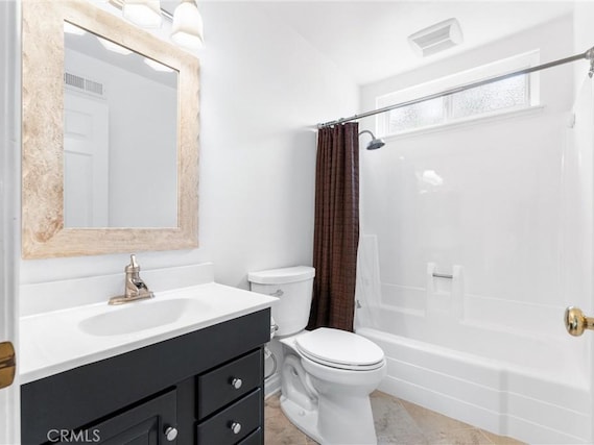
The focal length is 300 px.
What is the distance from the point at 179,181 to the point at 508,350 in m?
2.35

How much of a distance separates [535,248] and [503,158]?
65 cm

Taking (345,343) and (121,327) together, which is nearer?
(121,327)

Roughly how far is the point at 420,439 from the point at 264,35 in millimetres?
2413

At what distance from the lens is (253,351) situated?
1.11 meters

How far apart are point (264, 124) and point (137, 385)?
4.83 ft

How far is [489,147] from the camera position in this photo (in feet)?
7.13

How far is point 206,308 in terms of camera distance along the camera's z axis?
1.13 metres

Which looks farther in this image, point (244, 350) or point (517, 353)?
point (517, 353)

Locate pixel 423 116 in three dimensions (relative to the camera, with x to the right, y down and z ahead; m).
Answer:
(1.07, -0.90, 2.53)

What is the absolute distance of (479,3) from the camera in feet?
5.72

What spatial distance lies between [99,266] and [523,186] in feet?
8.21

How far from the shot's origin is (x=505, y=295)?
2.11 meters

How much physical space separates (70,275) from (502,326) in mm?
2540

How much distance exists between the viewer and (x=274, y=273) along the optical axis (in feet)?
5.66

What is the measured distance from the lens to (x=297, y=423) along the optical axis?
63.6 inches

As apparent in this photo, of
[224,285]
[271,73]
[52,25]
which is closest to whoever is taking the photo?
[52,25]

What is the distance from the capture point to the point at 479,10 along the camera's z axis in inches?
70.9

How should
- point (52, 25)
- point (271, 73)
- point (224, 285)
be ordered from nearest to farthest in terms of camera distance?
point (52, 25), point (224, 285), point (271, 73)

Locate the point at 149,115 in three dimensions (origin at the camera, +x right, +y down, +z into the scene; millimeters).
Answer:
(-635, -463, 1296)

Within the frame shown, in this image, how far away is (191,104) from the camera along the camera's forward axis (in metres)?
1.40

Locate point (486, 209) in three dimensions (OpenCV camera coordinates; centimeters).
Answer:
(138, -9, 218)

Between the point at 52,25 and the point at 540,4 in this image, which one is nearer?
the point at 52,25
